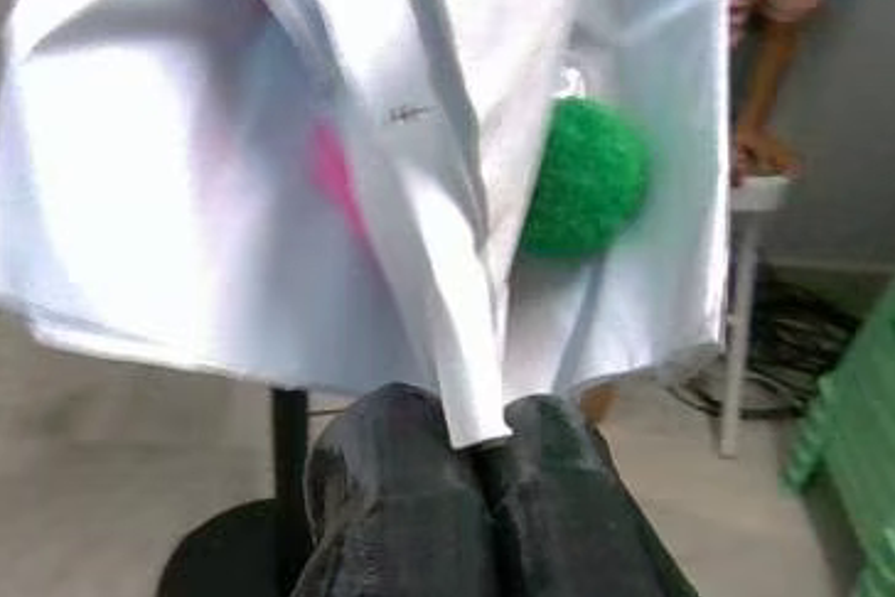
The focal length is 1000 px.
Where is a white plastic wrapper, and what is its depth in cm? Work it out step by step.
Location: (212, 45)
Edge pixels: (0, 96), (725, 135)
Size in pixels = √((725 - 0)² + (135 - 96)²) = 726 px
True size ≈ 9.2 cm
Depth = focal length × true size / size in pixels = 1000 × 9.2 / 726 = 12.7 cm
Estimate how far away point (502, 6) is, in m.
0.110
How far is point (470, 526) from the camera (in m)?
0.070
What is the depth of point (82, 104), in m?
0.128
